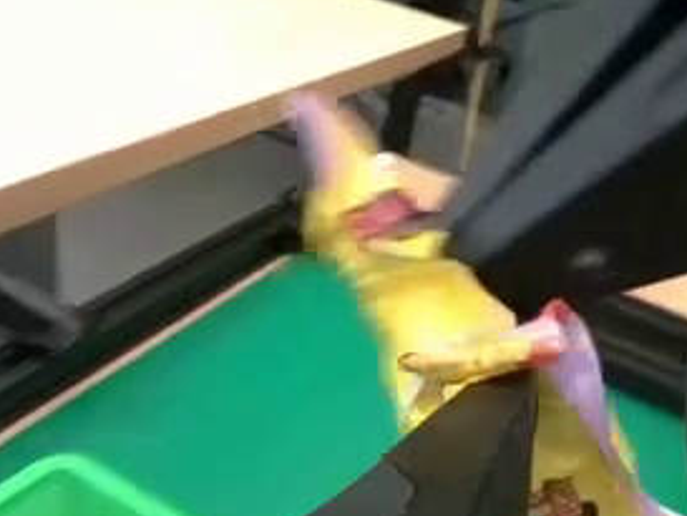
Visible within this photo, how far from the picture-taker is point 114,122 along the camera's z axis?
0.521 metres

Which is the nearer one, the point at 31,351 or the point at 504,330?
the point at 504,330

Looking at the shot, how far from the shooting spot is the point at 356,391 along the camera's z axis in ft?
1.206

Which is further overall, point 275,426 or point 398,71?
point 398,71

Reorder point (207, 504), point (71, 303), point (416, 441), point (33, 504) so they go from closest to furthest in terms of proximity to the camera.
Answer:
point (416, 441) < point (33, 504) < point (207, 504) < point (71, 303)

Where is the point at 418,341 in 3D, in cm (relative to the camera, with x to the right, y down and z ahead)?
(1.0, 1.0, 10.2)

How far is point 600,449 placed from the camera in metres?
0.101

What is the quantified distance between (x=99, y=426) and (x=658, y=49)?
0.914ft

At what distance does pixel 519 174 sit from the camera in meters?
0.109

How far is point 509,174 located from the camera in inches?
4.29

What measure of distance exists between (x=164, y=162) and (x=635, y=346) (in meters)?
0.307

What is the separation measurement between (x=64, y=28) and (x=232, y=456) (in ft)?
1.461

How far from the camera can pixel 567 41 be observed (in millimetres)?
114

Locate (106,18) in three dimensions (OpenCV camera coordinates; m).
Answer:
(-0.184, -0.192, 0.697)

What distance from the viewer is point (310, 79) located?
659 millimetres

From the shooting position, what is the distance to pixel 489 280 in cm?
10.6

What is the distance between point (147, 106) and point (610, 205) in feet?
1.594

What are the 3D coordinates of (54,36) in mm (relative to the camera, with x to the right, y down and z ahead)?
(-204, -161, 638)

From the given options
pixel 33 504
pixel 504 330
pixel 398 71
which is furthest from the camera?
pixel 398 71

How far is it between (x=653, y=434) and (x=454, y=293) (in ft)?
1.002

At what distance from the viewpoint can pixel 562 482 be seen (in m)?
0.104

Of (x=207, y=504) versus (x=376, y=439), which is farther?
(x=376, y=439)

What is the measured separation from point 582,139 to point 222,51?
1.975 feet
